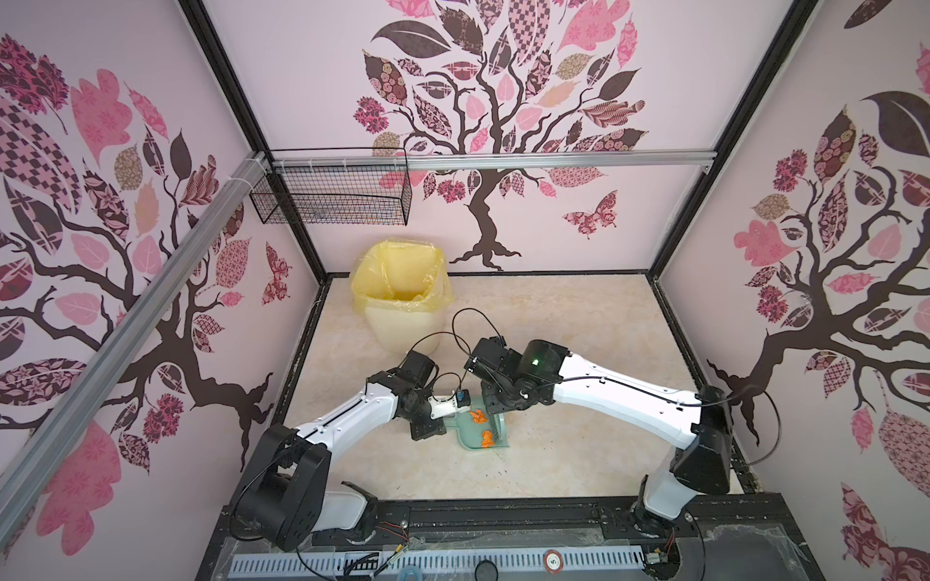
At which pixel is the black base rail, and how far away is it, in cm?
(736, 540), 74.1 cm
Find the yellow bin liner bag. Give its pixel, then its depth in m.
(389, 274), 0.999 m
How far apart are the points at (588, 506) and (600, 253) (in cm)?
79.1
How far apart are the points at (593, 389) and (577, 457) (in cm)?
46.1
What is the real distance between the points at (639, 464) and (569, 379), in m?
0.515
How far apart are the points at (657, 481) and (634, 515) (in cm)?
15.6
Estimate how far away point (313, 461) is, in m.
0.426
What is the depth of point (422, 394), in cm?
81.4
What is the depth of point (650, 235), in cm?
119.3
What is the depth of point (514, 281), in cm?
122.4
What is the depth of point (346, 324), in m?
1.103
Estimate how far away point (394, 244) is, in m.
0.941
